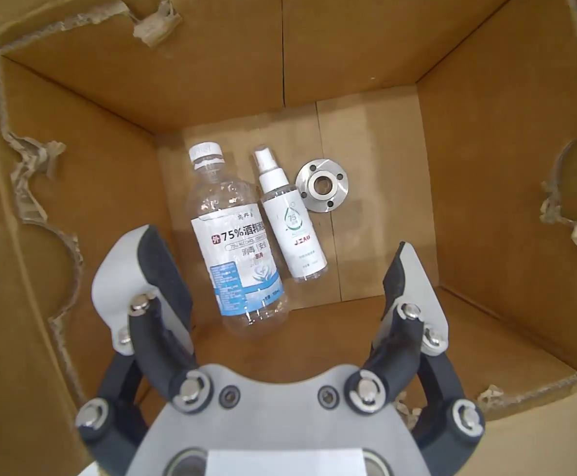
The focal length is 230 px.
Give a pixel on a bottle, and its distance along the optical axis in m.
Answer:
[236,251], 0.196 m

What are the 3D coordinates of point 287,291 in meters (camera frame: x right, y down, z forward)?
(-0.002, 0.060, 0.261)

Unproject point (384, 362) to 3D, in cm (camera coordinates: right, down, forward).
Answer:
(2.8, 3.7, 6.8)

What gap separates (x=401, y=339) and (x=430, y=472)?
0.03 m

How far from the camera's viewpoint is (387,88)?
23.9 cm

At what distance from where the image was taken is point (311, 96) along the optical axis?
0.748ft

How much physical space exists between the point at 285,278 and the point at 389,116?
0.21m

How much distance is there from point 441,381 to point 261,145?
236mm

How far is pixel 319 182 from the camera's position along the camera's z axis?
0.24m

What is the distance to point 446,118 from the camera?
213 millimetres

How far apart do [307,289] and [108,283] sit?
0.676 feet

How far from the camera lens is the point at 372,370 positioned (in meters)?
0.07

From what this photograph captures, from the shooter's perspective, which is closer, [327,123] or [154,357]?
[154,357]

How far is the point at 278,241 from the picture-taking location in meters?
0.23

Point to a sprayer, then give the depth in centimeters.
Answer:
[290, 222], 21.9 centimeters

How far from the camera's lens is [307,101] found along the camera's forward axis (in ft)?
0.78

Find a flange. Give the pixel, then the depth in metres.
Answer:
[322, 184], 0.244 metres

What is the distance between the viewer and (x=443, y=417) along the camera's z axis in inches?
2.54

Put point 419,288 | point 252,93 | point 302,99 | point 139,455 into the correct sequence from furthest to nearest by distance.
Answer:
1. point 302,99
2. point 252,93
3. point 419,288
4. point 139,455
